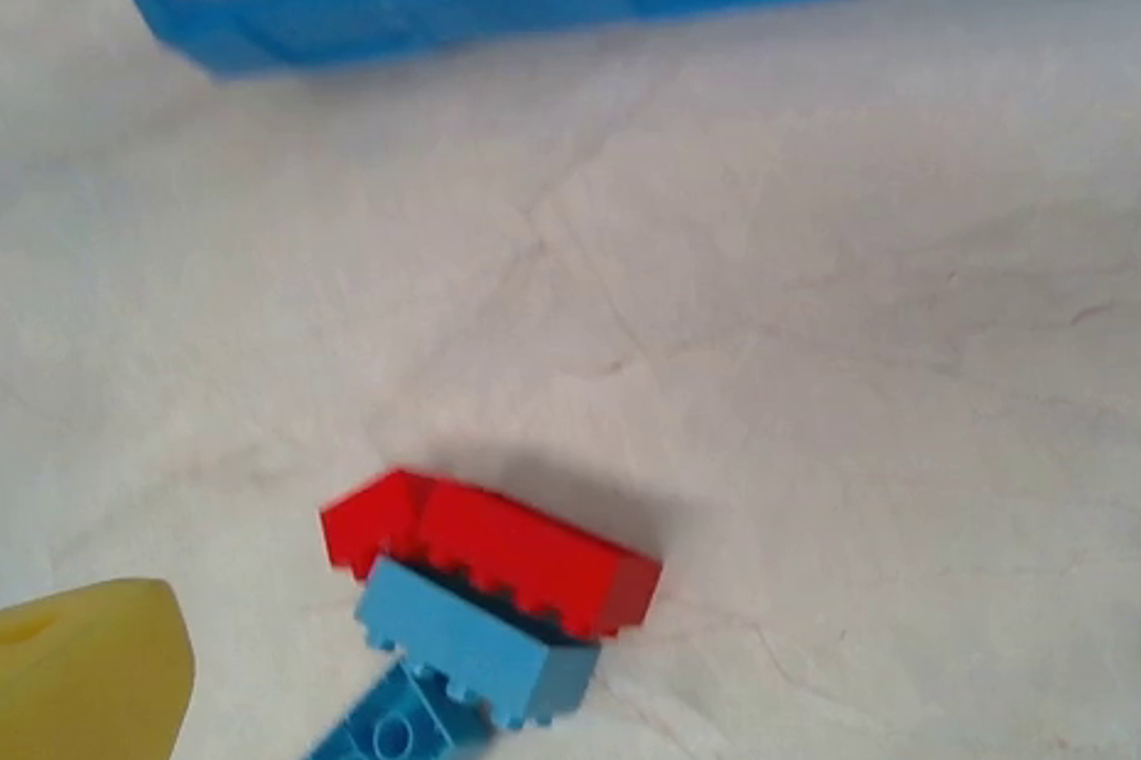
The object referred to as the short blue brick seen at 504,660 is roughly 0.068 m long.
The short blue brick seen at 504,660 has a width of 0.027 m.
